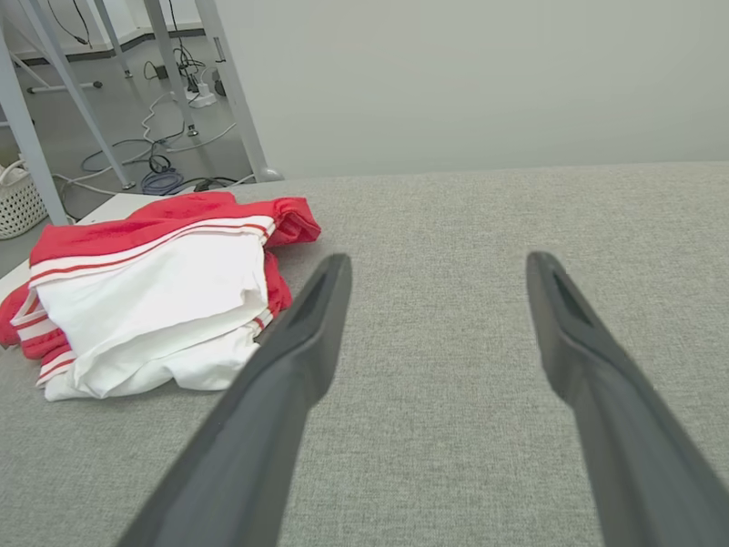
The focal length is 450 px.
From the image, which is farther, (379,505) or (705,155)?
(705,155)

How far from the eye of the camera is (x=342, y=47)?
609 millimetres

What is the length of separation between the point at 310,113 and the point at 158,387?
50.8cm

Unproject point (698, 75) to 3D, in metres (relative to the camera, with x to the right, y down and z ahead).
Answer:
(0.456, -0.270, 0.530)

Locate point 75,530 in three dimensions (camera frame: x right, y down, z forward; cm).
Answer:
(-14.3, 12.8, 24.2)

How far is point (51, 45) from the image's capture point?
1123 mm

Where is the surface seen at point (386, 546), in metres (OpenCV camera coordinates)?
(0.010, 0.123, 0.208)

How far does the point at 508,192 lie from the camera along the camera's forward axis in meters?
0.397

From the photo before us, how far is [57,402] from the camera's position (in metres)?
0.307

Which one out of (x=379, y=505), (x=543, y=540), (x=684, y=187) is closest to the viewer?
(x=543, y=540)

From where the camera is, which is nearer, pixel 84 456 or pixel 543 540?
pixel 543 540

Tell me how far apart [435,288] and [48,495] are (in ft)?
0.813

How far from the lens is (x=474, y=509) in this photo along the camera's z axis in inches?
8.24

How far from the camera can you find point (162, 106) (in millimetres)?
1940

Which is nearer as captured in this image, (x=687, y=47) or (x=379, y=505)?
(x=379, y=505)

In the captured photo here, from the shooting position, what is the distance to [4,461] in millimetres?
282

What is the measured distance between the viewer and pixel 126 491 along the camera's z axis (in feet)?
0.826

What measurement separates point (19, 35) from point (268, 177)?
8.796 feet

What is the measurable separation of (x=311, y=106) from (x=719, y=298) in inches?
23.27

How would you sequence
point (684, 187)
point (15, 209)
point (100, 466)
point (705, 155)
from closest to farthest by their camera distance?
point (100, 466), point (684, 187), point (705, 155), point (15, 209)

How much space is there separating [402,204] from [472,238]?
8.7cm

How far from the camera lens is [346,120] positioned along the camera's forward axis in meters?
0.683

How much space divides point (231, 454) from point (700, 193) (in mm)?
433
